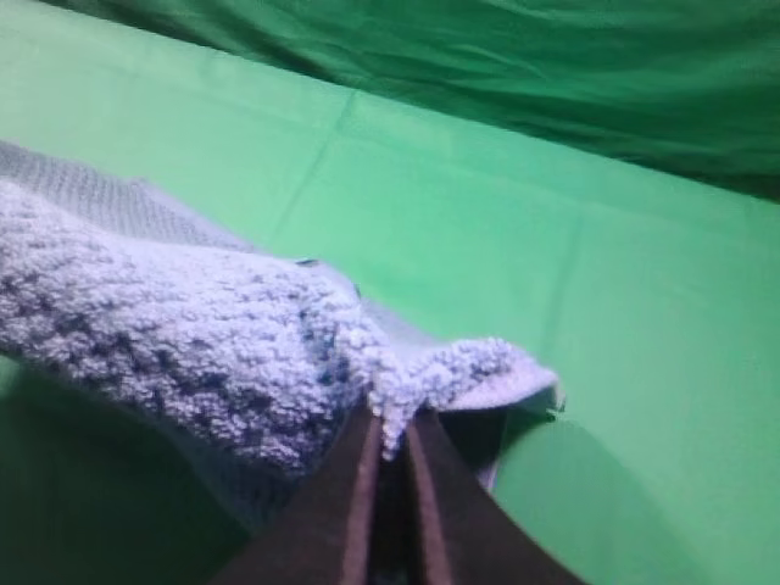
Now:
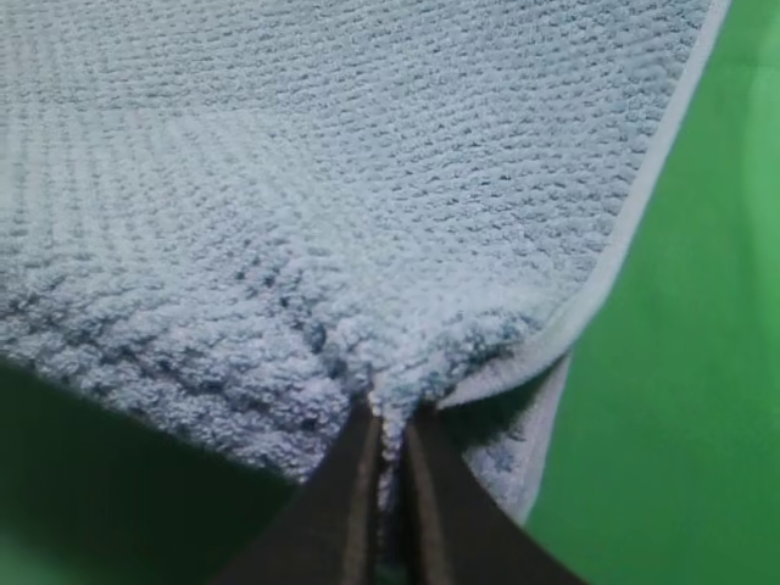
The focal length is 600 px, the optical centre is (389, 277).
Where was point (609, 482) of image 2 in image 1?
out of view
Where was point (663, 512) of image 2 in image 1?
out of view
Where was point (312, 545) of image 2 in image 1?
on the gripper
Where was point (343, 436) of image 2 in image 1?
on the gripper
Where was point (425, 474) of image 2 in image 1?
on the gripper
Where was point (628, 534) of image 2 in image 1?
out of view
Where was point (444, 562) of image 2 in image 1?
on the gripper
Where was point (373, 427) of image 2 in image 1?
on the gripper
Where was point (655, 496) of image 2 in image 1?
out of view
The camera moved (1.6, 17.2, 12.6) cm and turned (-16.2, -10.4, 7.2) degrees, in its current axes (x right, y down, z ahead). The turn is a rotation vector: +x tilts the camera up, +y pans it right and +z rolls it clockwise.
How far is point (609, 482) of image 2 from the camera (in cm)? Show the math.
Same point in image 1: out of view, so can't triangulate
Depth ~ 23.7 cm
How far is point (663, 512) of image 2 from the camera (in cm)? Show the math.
Same point in image 1: out of view, so can't triangulate
Depth ~ 23.0 cm
